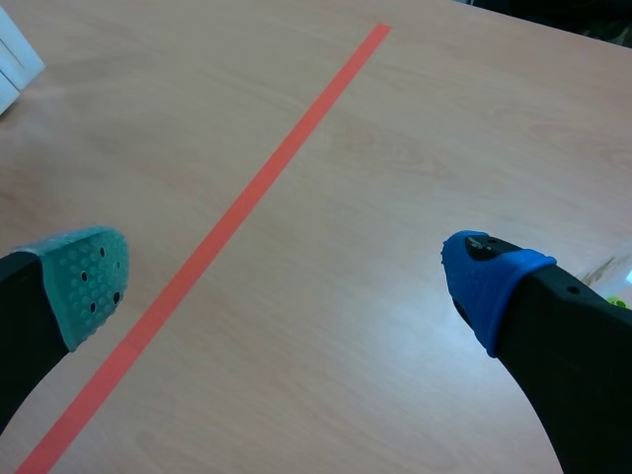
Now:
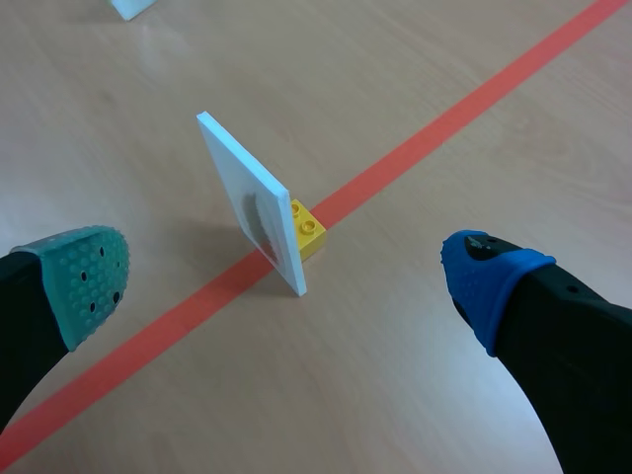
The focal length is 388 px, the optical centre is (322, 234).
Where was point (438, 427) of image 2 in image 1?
[341, 345]
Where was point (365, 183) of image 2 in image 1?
[244, 201]
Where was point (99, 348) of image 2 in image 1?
[68, 392]
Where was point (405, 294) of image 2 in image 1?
[294, 269]
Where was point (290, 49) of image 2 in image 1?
[156, 117]
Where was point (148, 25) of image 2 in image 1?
[21, 124]
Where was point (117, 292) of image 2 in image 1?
on the gripper
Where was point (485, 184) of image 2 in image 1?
[328, 177]
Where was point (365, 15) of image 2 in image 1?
[208, 77]
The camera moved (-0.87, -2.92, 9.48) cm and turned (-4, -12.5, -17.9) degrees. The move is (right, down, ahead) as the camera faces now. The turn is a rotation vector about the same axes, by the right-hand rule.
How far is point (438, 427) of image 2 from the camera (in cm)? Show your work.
Match in image 1: (341, 345)
Lens distortion: small
Corrected for the turn = (341, 345) rotated by (4, 12.5, 17.9) degrees = (394, 333)
Parallax in y = 333 − 427 = -94 px
Pixels from centre = 333 − 234 = 99 px
Depth = (focal length × move down − pixels from centre × move ahead) ÷ parallax = (388 × (-2.92) − 99 × 9.48) ÷ (-94) = (-1132.96 − 938.52) ÷ (-94) = -2071.48 ÷ (-94) = 22.0 cm
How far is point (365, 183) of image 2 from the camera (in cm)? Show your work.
Match in image 1: (244, 201)
Lens distortion: small
Corrected for the turn = (244, 201) rotated by (4, 12.5, 17.9) degrees = (346, 165)
Parallax in x = 346 − 365 = -19 px
Pixels from centre = 346 − 322 = 24 px
Depth = (focal length × move right − pixels from centre × move ahead) ÷ parallax = (388 × (-0.87) − 24 × 9.48) ÷ (-19) = (-337.56 − 227.52) ÷ (-19) = -565.08 ÷ (-19) = 29.7 cm
